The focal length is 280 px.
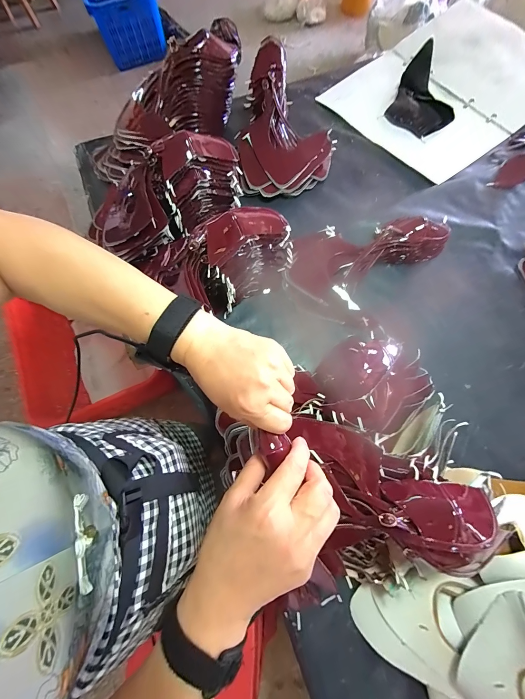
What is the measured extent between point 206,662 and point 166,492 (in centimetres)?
22.0

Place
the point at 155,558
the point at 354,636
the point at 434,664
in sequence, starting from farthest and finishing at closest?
the point at 354,636, the point at 434,664, the point at 155,558

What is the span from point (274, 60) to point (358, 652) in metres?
1.13

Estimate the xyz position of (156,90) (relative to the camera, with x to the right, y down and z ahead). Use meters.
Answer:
(-0.246, -0.603, 0.650)

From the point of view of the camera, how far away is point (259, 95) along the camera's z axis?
655 millimetres

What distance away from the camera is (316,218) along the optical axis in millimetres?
675

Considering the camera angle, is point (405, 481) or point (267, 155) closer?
point (405, 481)

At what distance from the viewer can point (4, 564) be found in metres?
0.19

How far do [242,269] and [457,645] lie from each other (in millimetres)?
642

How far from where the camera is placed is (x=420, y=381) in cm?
45.8

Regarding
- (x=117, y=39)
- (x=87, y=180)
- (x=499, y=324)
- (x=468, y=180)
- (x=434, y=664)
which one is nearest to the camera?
(x=434, y=664)

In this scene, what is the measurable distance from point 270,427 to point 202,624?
0.15 m

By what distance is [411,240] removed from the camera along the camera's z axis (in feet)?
1.85

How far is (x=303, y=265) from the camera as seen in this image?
598 mm

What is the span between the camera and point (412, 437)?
42.7 cm

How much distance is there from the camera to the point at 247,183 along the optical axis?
69.1 centimetres

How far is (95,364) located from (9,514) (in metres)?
1.23

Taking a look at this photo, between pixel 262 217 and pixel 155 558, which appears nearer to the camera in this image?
pixel 155 558

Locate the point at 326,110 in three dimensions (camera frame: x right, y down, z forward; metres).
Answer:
(0.181, -0.678, 0.791)

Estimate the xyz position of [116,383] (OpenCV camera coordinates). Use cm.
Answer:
(-66.1, 15.4, 126.8)

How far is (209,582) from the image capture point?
0.21 metres

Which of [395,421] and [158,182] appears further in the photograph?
[158,182]

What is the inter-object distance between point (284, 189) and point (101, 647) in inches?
32.48
